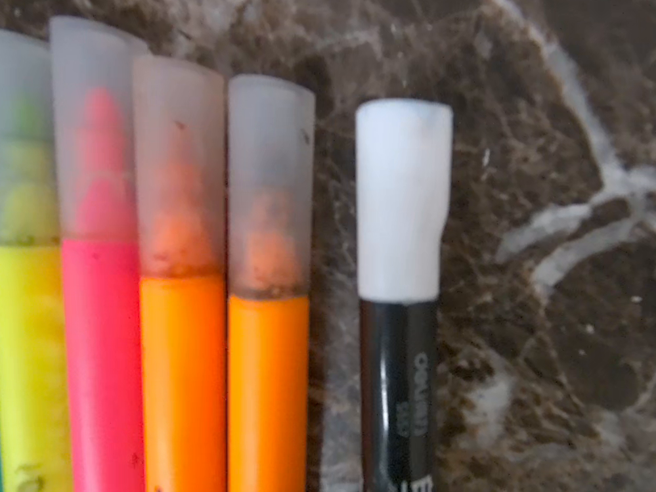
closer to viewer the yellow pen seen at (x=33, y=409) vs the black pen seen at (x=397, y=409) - the black pen
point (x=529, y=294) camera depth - 0.083 m
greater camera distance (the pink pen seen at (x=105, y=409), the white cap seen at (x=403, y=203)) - the pink pen
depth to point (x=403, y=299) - 0.073 m
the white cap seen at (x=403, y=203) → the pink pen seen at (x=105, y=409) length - 0.071 m
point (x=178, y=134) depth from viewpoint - 0.086 m
